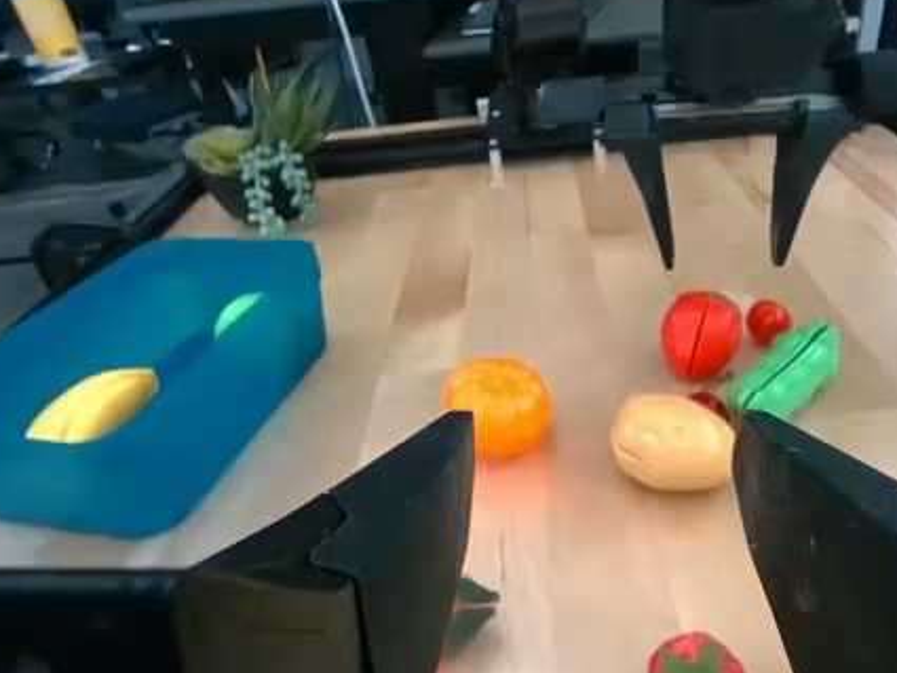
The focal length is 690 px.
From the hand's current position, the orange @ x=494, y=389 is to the left.
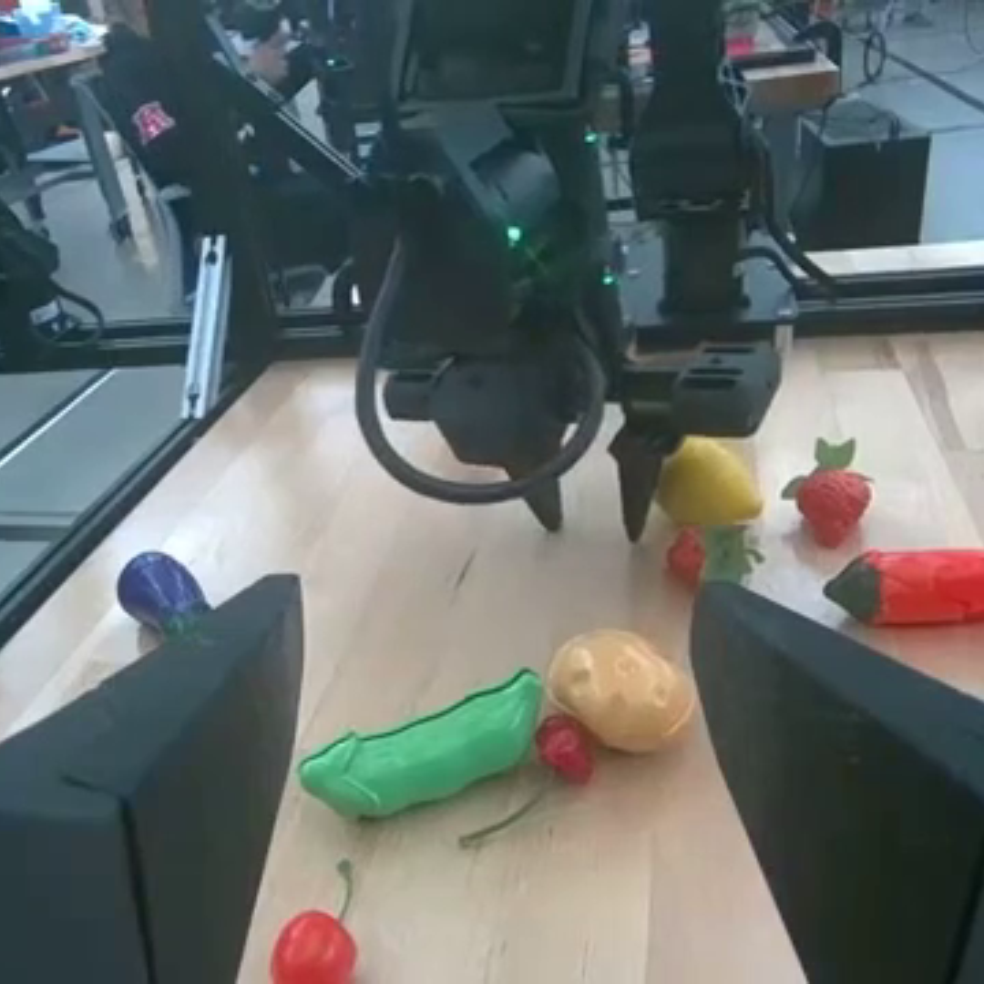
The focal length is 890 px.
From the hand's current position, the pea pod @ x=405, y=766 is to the left.
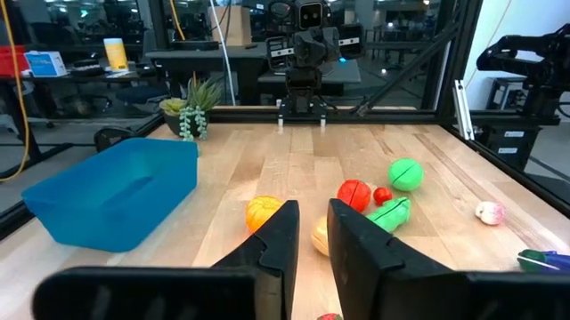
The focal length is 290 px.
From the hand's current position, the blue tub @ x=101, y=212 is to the left.
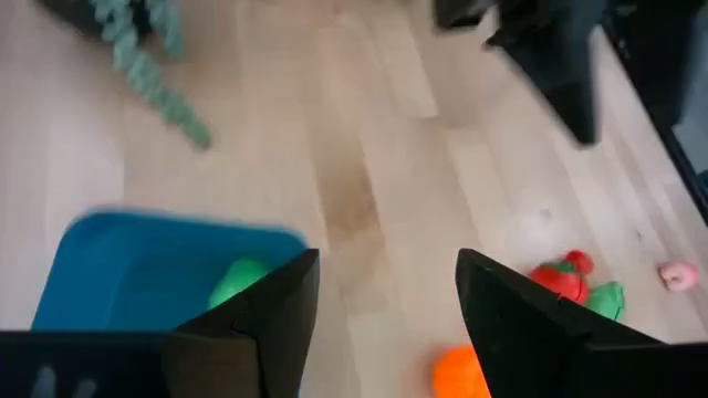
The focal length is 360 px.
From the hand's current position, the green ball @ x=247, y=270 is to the left.
